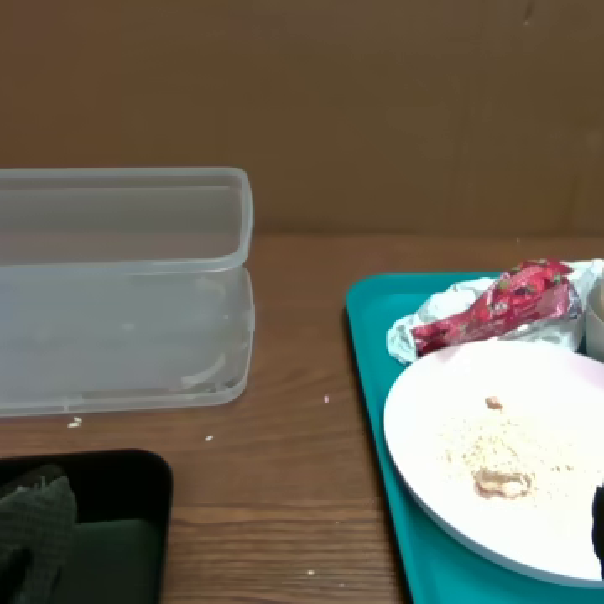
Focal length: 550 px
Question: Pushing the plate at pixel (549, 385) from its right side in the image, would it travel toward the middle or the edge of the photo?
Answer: the middle

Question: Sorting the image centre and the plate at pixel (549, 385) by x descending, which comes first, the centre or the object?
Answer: the object

